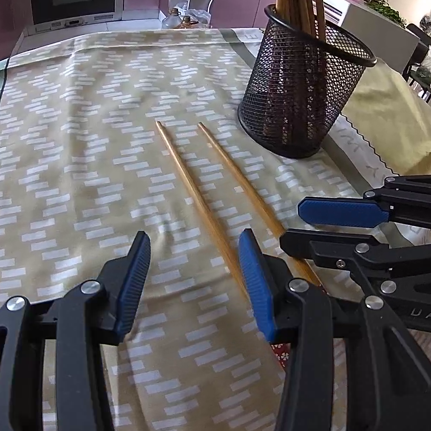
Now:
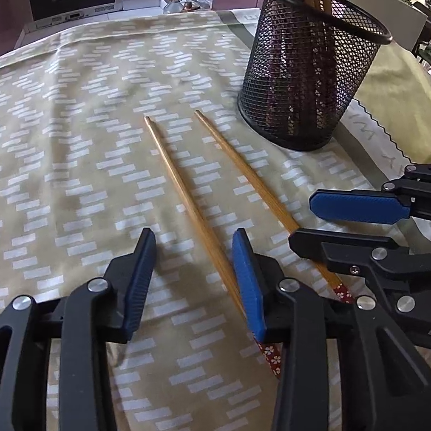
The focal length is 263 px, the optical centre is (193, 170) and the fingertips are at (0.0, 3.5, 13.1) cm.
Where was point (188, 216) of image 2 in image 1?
[195, 208]
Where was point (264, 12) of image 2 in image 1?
[267, 36]
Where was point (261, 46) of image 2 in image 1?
[261, 64]
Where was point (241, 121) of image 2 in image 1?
[241, 130]
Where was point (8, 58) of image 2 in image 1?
[24, 58]
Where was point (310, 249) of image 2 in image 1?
[300, 246]
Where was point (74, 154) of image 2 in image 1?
[91, 149]
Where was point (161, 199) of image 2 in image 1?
[171, 193]
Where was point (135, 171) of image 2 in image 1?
[148, 168]
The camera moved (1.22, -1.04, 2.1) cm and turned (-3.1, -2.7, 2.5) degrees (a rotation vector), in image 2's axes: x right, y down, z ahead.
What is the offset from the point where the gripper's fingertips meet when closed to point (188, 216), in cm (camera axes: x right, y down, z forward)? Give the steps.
Match in image 1: (195, 208)
Lens distortion: small
With the camera's turn undone = (195, 208) rotated by (3.1, 2.7, -2.5) degrees = (209, 193)
Parallax in y = 193 - 216 = -23 px
Pixels from centre = 193 - 170 = 23 px
Depth = (focal length · move down - pixels from centre · move ahead) / parallax = (263 · (-1.04) - 23 · 2.1) / (-23) = (-273.52 - 48.3) / (-23) = -321.82 / (-23) = 14.0 cm
Right of the camera = (x - centre x) · depth / focal length = (188 - 193) · 14.0 / 263 = -0.3 cm
Down from the camera = (y - centre y) · depth / focal length = (216 - 170) · 14.0 / 263 = 2.4 cm
Offset = (right, down, depth) - fingertips = (-0.3, 2.4, 14.0) - (0.0, 3.5, 13.1) = (-0.3, -1.1, 0.9) cm
Would the fingertips close on that exact spot? maybe
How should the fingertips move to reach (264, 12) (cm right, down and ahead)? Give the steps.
Match in image 1: (267, 36)
Lens distortion: too large to triangulate
Estimated depth ≈ 13.3 cm
Right of the camera ≈ 4.3 cm
Down from the camera ≈ -9.5 cm
Offset = (right, down, depth) - fingertips = (4.3, -9.5, 13.3) - (0.0, 3.5, 13.1) = (4.3, -13.0, 0.2) cm
Would the fingertips close on that exact spot? no
